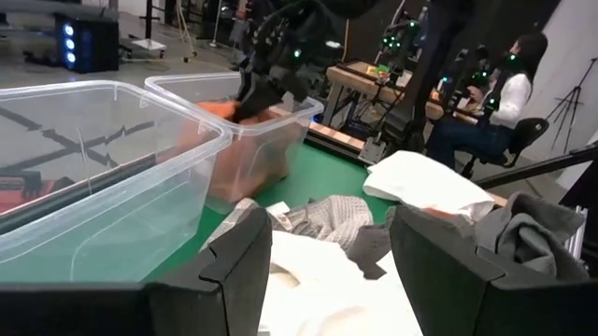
Query: how far up or down should you move the gripper, in its own frame, to line up on the dark grey towel near <524, 231>? (Unit: centimetres) Use signs: + is up.
Result: -10.7
Query: Work out how far left or right the dark grey towel near <524, 231> is from the claw. (Unit: centimetres) Positive means right.
Result: +21.5
Query: What's the approach-axis offset to the dark grey towel near <524, 231> from the fingertips? (Unit: centimetres)
Result: 16.9
